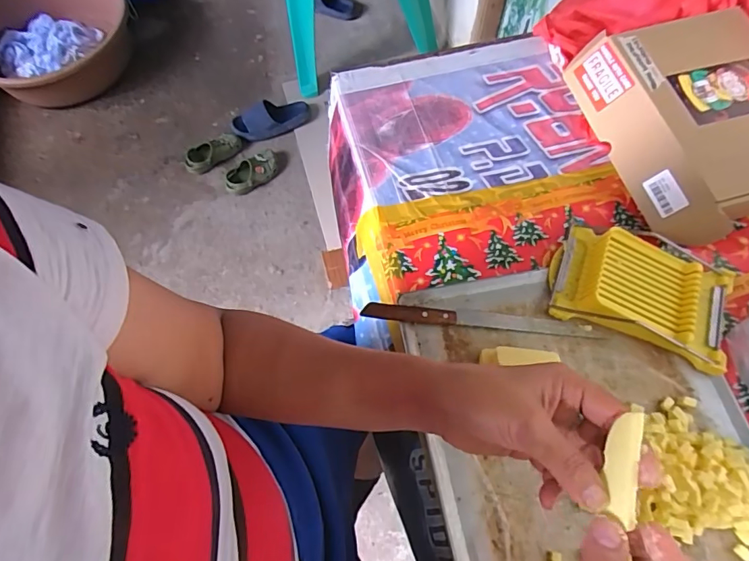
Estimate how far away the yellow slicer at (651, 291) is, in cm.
52.4
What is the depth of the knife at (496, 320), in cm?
52.5
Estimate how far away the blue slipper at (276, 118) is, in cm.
160.5
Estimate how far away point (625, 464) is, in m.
0.265
